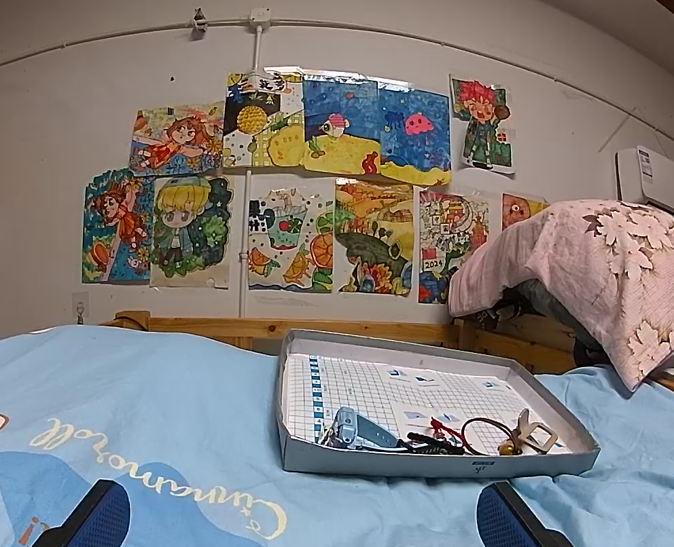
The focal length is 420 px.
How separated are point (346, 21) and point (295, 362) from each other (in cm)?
134.2

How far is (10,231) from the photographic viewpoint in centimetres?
115.7

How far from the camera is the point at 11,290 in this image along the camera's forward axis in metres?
1.15

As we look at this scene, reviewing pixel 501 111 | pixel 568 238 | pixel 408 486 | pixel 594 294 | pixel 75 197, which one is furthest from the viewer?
pixel 501 111

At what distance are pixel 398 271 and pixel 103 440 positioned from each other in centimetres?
116.3

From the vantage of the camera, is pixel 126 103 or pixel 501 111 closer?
pixel 126 103

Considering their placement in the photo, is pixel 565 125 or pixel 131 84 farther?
pixel 565 125

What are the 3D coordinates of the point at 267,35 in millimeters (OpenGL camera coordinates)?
(-221, 865, -1306)

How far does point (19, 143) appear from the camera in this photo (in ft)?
3.83

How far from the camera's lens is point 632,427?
1.341ft

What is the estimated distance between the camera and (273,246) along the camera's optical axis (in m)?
1.29

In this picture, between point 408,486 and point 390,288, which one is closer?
point 408,486

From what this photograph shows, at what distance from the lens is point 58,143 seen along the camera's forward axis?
119.2 cm

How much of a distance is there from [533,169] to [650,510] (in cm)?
141.2

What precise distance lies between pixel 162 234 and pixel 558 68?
5.581ft

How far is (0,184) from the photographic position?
1.15m

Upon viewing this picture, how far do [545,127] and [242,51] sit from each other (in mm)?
1143

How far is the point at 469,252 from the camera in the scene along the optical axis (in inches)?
54.41

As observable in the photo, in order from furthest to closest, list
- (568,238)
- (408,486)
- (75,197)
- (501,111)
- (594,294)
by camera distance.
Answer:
1. (501,111)
2. (75,197)
3. (568,238)
4. (594,294)
5. (408,486)

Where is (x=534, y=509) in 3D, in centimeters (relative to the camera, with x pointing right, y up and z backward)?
(17.6, -19.1, -28.9)

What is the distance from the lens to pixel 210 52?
127.6 centimetres

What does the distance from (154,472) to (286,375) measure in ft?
0.75

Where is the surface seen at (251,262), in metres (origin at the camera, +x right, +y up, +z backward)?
(-0.260, 0.036, -1.277)
